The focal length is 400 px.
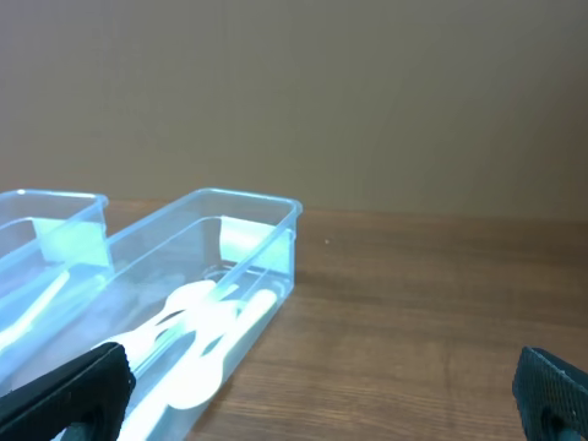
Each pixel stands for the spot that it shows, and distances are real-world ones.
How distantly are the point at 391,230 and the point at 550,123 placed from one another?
269 mm

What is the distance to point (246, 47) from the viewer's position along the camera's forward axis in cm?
55.9

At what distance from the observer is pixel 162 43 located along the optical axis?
0.578 m

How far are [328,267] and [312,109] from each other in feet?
0.789

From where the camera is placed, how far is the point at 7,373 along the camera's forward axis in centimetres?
35.0

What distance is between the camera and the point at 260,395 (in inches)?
12.57

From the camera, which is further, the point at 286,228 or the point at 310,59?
the point at 310,59

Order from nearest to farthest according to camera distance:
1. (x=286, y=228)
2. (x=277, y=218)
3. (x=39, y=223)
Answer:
(x=286, y=228), (x=277, y=218), (x=39, y=223)

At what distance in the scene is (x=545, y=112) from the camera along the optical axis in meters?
0.524

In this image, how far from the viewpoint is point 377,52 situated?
0.531m

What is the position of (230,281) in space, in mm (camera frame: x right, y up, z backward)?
(-46, -45, -300)

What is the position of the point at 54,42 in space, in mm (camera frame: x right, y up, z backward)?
(-351, 263, -606)

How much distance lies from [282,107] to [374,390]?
1.362ft

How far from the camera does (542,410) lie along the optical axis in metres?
0.080

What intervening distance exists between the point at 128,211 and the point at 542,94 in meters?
0.639

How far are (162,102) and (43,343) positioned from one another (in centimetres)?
38.3

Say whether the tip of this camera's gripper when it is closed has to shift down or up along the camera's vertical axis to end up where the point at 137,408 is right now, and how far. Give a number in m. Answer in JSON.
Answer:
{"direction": "down", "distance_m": 0.078}

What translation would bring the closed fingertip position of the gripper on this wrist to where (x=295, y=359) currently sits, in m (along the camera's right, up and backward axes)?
(-0.004, -0.088, -0.257)

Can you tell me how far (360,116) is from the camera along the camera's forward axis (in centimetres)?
57.3

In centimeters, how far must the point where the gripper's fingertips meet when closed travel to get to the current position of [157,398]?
20.1

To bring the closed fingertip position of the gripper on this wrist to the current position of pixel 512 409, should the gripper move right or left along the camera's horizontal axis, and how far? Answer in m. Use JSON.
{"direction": "right", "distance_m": 0.162}

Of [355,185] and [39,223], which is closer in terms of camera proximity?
[39,223]

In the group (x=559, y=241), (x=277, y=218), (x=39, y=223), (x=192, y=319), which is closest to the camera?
(x=192, y=319)

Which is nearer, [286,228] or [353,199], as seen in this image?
[286,228]

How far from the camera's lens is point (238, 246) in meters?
0.473

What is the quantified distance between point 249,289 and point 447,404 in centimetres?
18.6

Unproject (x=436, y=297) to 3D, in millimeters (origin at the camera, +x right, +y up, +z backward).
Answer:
(158, -84, -427)
